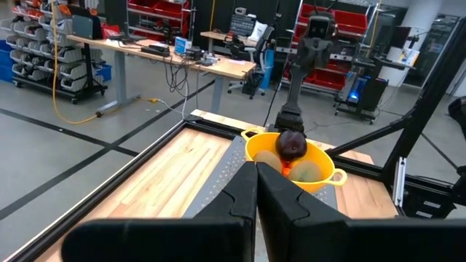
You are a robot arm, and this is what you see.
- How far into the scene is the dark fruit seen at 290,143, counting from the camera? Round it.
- 43 centimeters
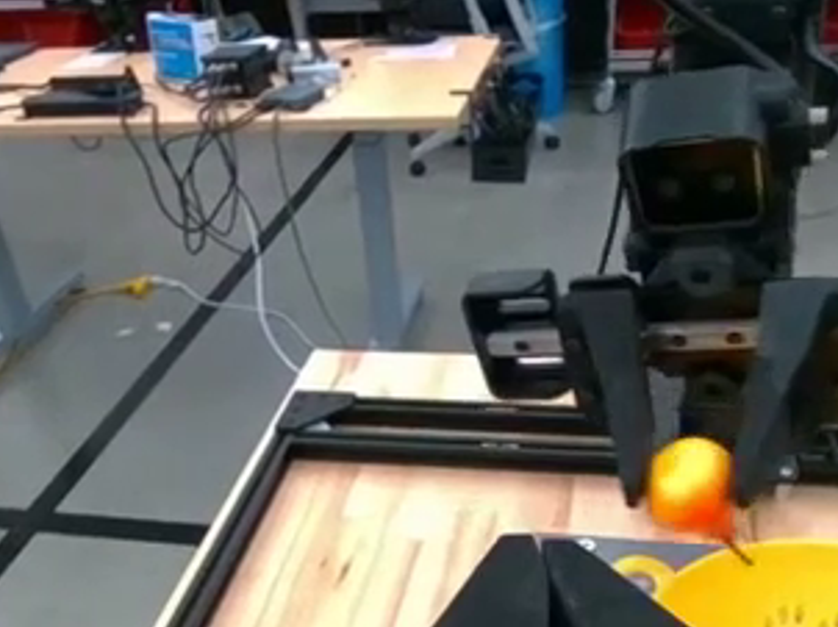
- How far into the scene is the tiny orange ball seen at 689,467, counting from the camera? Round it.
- 27 centimeters
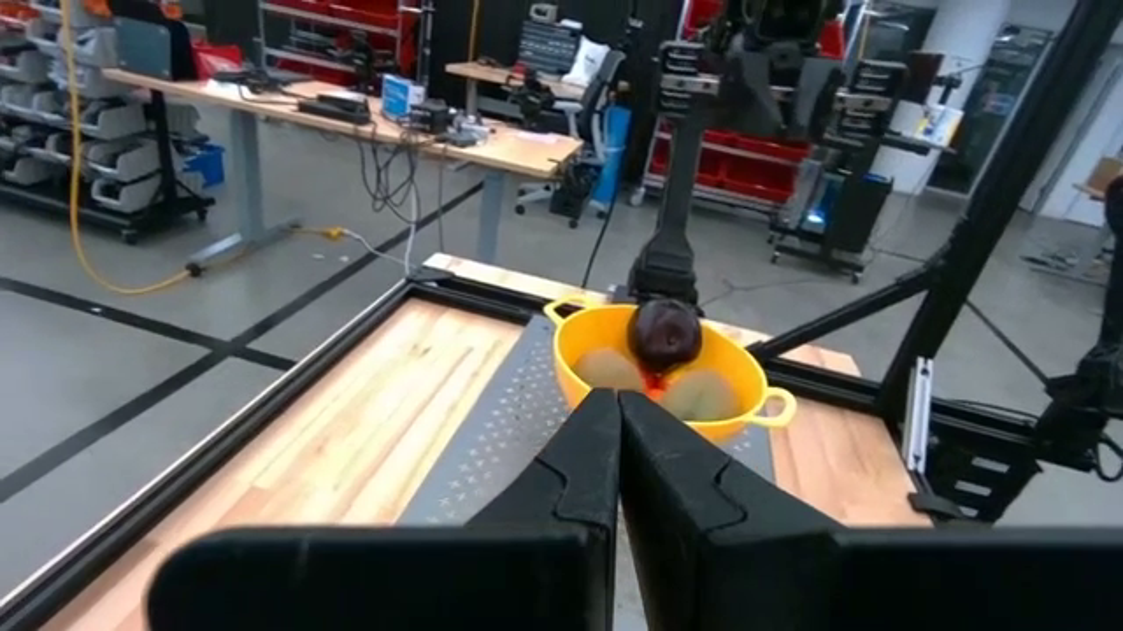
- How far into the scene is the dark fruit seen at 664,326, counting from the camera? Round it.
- 42 centimeters
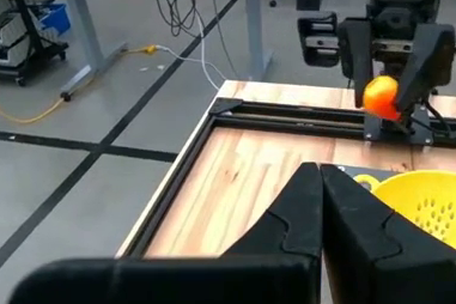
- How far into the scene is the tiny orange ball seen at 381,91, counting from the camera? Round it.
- 29 centimeters
